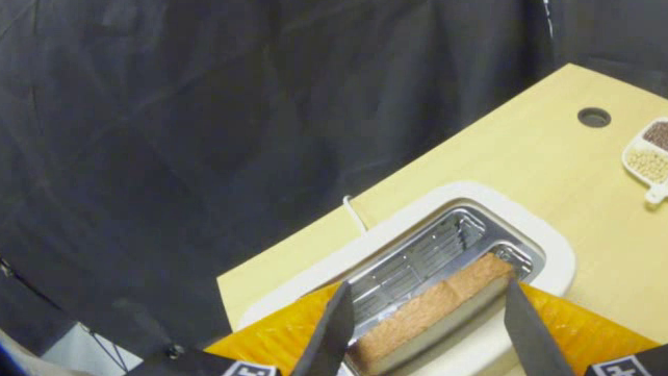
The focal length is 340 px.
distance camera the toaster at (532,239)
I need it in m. 0.16 m
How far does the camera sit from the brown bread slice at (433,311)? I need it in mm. 121 mm
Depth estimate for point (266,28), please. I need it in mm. 547 mm
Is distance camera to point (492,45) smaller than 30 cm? No
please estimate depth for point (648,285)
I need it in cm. 22 cm
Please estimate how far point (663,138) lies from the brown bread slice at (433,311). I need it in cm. 46 cm
